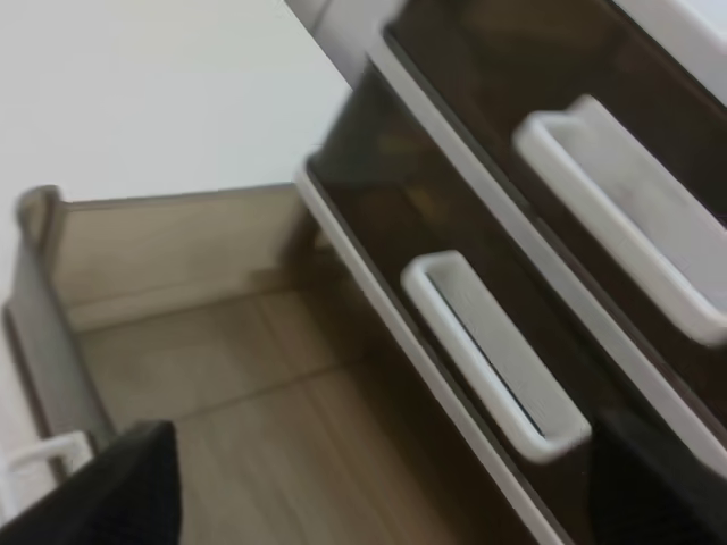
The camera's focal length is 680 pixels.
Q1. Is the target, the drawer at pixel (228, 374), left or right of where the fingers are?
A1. left

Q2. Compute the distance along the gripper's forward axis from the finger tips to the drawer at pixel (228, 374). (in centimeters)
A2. 26.0

